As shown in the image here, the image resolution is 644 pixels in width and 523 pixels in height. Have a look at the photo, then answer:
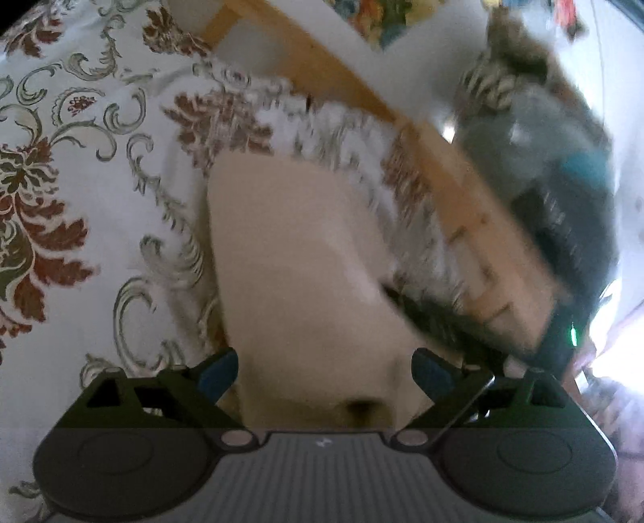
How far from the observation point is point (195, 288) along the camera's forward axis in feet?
0.680

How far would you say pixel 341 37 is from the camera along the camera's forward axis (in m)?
0.526

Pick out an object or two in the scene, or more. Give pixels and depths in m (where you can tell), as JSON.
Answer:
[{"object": "folded beige garment", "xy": [298, 257]}, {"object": "floral bedspread", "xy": [81, 169], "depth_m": 0.163}]

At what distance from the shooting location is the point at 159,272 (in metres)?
0.189

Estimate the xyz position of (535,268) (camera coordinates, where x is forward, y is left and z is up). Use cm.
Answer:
(48.6, -41.7, 2.0)

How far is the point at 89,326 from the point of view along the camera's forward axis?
0.421ft

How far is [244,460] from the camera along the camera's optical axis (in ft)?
0.167

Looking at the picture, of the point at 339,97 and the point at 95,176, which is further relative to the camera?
the point at 339,97

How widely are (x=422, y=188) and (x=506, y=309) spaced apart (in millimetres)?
329

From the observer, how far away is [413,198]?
23.56 inches

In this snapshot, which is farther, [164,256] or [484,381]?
[164,256]

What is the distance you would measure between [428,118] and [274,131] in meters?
0.602

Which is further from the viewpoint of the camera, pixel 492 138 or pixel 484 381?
pixel 492 138

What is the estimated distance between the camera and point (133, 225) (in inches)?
7.43

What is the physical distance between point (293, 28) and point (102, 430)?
0.661 meters

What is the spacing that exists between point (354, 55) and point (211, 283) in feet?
2.188

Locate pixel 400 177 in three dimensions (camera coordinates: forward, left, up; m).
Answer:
(0.565, -0.153, 0.204)

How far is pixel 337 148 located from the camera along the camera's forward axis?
492mm
